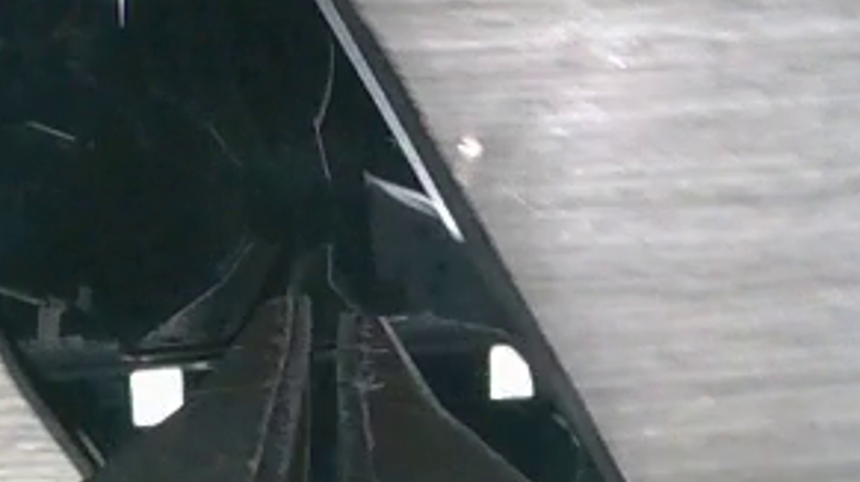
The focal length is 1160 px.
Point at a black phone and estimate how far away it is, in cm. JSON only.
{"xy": [104, 75], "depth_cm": 17.4}
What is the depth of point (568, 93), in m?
0.190
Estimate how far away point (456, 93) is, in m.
0.188
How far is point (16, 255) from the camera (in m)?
0.180
